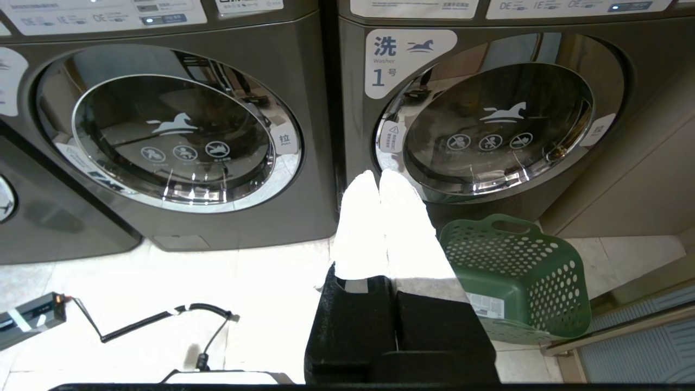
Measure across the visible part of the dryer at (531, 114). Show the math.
Physical size ≈ 64.1 cm
Edges: (345, 114), (635, 114)
Size in the image = 635 - 345 = 290 px
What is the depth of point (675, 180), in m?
0.999
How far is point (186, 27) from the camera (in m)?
0.550
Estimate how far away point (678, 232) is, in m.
1.327
